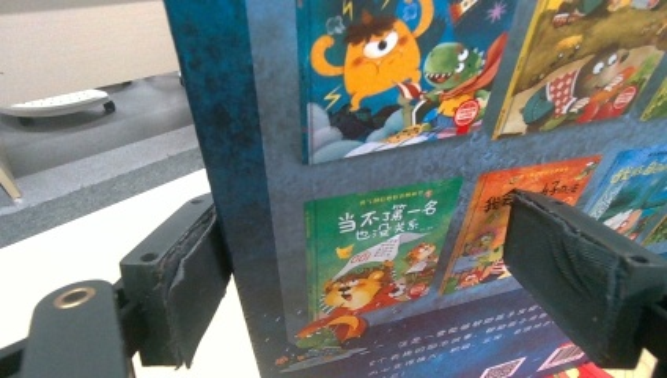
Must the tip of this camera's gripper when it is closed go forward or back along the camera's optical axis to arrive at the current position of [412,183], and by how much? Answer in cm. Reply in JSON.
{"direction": "back", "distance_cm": 3.0}

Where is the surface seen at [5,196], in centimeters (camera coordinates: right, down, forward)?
(-113.2, 2.3, 116.9)

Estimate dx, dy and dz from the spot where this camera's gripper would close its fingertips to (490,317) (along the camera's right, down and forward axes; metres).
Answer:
(0.057, 0.047, 0.032)

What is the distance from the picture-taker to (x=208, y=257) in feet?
0.254

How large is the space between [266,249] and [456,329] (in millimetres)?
101

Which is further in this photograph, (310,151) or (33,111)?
(33,111)

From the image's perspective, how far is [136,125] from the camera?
1.635 meters

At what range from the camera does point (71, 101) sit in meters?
1.554

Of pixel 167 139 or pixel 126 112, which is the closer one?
pixel 167 139

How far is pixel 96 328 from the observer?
5.1 centimetres

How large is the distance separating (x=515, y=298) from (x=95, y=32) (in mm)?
1433

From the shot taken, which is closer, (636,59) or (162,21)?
(636,59)

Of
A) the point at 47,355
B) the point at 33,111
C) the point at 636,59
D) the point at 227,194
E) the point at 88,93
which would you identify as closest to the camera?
the point at 47,355

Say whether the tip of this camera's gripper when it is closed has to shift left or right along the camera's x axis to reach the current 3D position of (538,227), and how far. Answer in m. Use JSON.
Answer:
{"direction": "right", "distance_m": 0.040}

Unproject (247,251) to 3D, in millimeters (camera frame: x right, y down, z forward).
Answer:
(-21, 15, 82)

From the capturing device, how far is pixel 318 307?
0.100 metres

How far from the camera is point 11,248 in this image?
0.329 meters

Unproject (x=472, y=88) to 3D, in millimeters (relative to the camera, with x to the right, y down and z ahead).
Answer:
(35, -25, 86)

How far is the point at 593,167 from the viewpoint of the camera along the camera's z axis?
0.319 feet

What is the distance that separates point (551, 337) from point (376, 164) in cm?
16.9

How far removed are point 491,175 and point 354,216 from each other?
1.48 inches

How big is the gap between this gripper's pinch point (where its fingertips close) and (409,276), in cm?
3.0

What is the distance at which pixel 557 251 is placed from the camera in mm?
76

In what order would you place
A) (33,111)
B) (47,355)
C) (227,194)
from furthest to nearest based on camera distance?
1. (33,111)
2. (227,194)
3. (47,355)

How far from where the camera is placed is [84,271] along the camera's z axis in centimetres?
31.5
